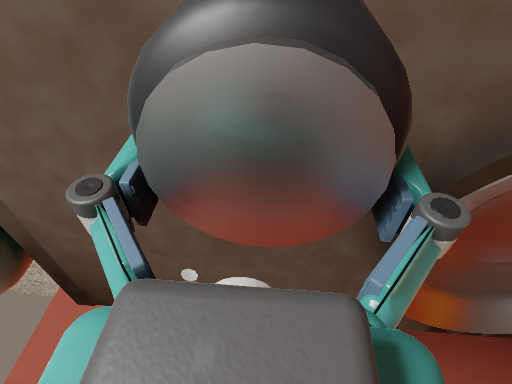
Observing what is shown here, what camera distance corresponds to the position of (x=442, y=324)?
394mm

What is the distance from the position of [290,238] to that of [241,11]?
7.3cm

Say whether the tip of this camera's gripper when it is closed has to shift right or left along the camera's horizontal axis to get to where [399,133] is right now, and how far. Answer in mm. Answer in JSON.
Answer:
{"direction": "right", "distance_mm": 37}

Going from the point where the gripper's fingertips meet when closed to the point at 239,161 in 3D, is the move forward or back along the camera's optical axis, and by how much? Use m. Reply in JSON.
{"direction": "back", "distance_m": 0.051}

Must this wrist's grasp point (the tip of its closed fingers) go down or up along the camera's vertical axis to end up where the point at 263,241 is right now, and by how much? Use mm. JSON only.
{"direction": "down", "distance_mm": 39}

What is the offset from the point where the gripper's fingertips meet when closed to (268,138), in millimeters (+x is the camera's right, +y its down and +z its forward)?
(-2, 7, -57)

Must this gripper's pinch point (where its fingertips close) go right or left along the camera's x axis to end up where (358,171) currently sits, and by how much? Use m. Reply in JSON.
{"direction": "right", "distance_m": 0.023}

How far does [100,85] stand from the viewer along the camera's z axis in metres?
0.249

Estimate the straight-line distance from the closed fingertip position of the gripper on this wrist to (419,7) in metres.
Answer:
0.152

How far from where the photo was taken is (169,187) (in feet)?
0.310

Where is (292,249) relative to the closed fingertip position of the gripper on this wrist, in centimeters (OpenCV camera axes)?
(4.3, 9.7, 26.3)

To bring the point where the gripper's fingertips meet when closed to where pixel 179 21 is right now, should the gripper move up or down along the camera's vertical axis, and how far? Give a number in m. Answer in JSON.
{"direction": "up", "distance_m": 0.022}

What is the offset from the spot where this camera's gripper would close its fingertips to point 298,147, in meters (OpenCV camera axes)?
(0.006, 0.009, -0.056)

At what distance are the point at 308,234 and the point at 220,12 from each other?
7.3 centimetres

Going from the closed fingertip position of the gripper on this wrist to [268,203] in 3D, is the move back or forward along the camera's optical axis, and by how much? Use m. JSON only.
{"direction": "back", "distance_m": 0.040}

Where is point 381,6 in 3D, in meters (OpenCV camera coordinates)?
(0.081, -0.120, 0.193)

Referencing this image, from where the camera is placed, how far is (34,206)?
375mm

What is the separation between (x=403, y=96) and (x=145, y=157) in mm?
75

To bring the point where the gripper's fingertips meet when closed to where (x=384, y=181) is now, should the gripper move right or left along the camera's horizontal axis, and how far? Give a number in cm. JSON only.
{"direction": "right", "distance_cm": 3.3}

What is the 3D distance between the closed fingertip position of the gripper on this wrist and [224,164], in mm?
53
